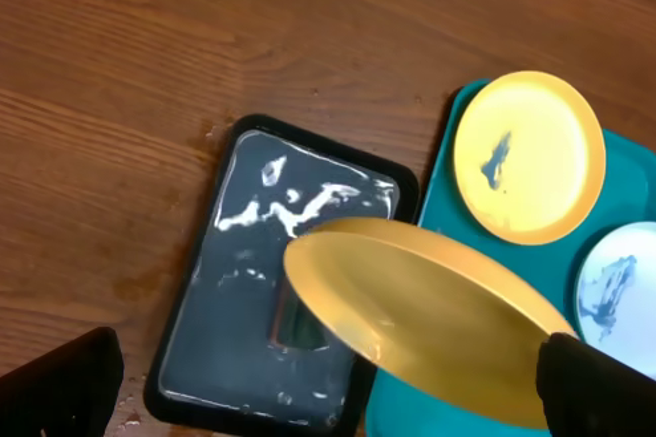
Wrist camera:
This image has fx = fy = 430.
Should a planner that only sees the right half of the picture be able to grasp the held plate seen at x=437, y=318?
Yes
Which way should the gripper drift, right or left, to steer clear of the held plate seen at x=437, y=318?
Left
